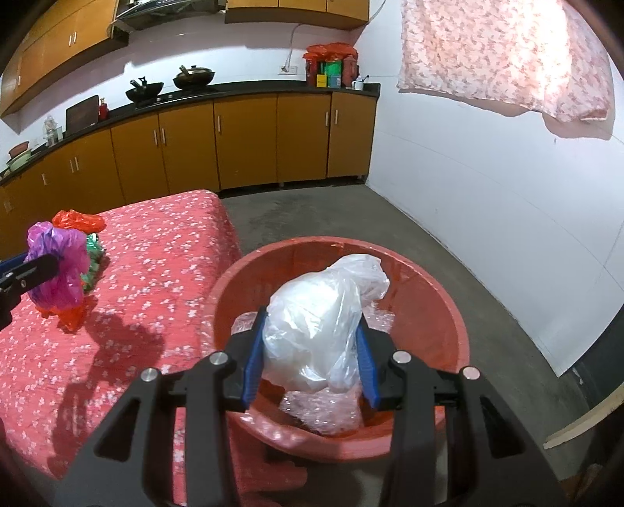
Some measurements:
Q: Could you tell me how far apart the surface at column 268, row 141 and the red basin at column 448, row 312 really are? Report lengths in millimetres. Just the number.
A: 1549
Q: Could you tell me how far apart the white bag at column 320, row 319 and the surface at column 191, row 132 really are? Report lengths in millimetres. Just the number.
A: 1608
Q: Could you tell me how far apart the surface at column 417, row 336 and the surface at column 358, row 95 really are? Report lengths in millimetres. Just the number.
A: 1707
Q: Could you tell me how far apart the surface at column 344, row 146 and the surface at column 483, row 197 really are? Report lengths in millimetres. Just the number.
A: 1085
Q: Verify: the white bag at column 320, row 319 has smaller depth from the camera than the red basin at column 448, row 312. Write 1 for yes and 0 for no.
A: 1
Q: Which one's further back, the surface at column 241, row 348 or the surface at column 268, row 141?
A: surface at column 268, row 141
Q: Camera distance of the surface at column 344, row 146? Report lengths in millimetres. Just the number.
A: 1648
